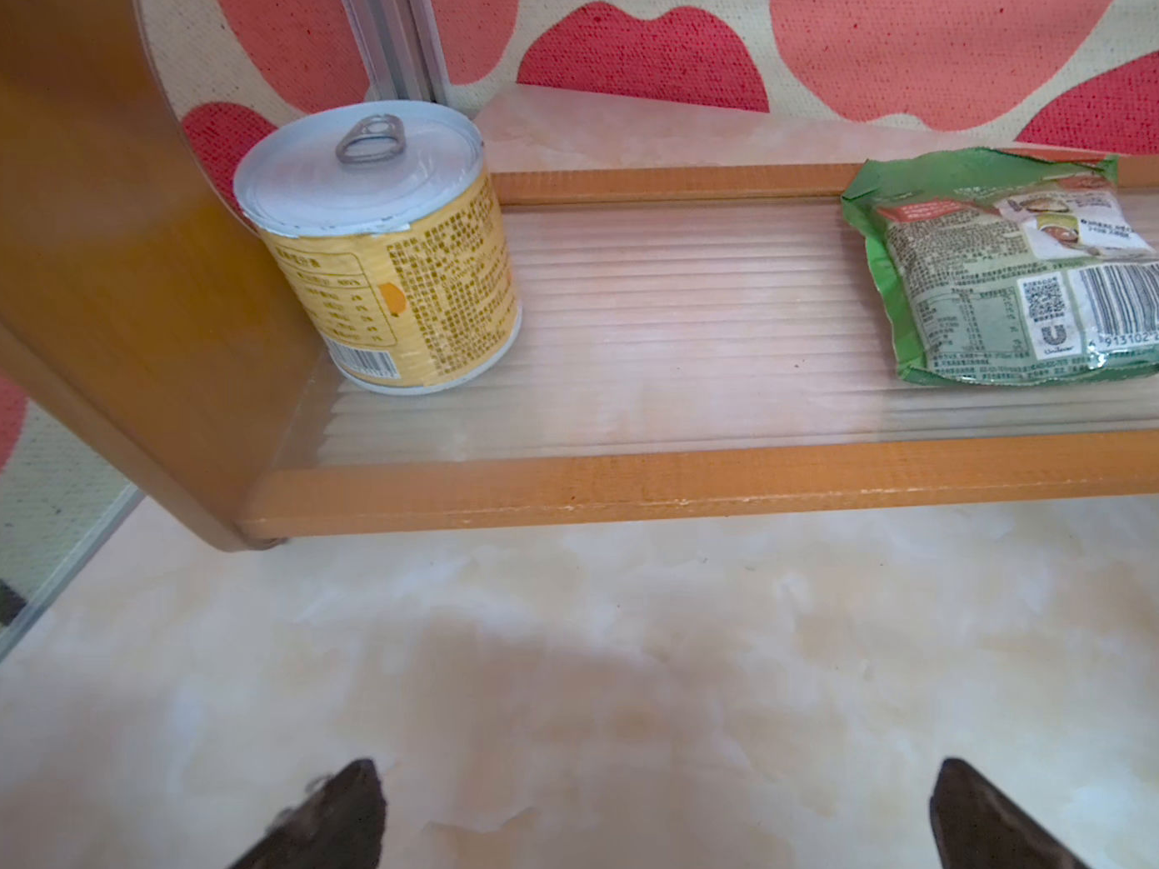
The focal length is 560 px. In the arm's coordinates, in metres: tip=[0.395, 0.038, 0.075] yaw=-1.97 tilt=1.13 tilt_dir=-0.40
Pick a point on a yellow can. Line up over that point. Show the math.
Yellow can: pixel (388, 257)
Spot straight below the gripper: (659, 833)
Error right in the picture ≈ -0.081 m
Error up in the picture ≈ 0.130 m
Picture right, in the arm's axes = (cos(yaw), sin(yaw)) = (cos(-1.97), sin(-1.97)) = (-0.389, -0.921)
Picture up, in the arm's axes = (-sin(yaw), cos(yaw)) = (0.921, -0.389)
Move = error right × picture right + error up × picture up = -0.081 × (-0.389, -0.921) + 0.130 × (0.921, -0.389) = (0.151, 0.024) m
Goal = tip + move = (0.395, 0.038) + (0.151, 0.024) = (0.546, 0.062) m
Distance to move = √(0.151² + 0.024²) = 0.153 m
Lined up already (within 0.02 m)? 0.153 ≥ 0.02, so no
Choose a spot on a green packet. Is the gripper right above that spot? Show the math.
Green packet: pixel (1038, 274)
Spot straight below the gripper: (659, 833)
Error right in the picture ≈ 0.136 m
Error up in the picture ≈ 0.156 m
Picture right, in the arm's axes = (cos(yaw), sin(yaw)) = (cos(-1.97), sin(-1.97)) = (-0.389, -0.921)
Picture up, in the arm's axes = (-sin(yaw), cos(yaw)) = (0.921, -0.389)
Move = error right × picture right + error up × picture up = 0.136 × (-0.389, -0.921) + 0.156 × (0.921, -0.389) = (0.091, -0.186) m
Goal = tip + move = (0.395, 0.038) + (0.091, -0.186) = (0.486, -0.148) m
Distance to move = √(0.091² + (-0.186)²) = 0.207 m
Lined up (within 0.02 m)? 0.207 ≥ 0.02, so no
